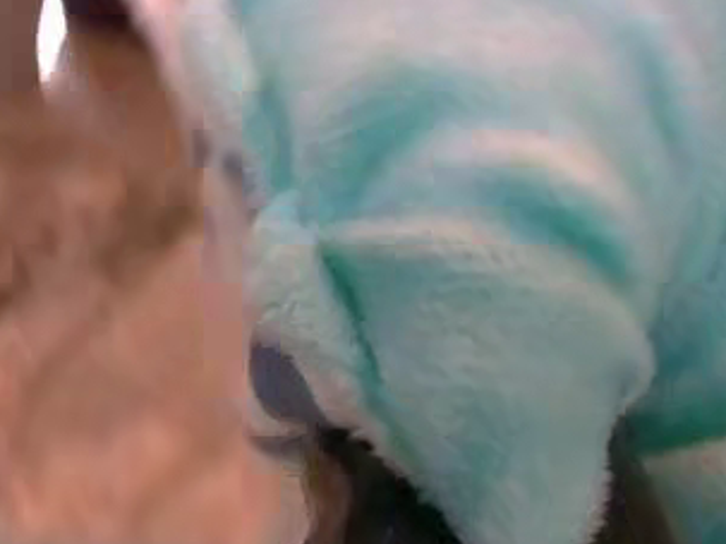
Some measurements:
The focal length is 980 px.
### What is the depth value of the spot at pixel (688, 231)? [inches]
~3.6 inches

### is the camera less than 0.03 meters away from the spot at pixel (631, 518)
no

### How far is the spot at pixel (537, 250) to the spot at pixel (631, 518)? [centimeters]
~2.0 centimeters

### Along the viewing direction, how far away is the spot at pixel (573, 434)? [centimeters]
~6.6 centimeters

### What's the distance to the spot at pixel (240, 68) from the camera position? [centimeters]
~9.3 centimeters

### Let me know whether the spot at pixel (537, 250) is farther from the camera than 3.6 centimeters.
yes

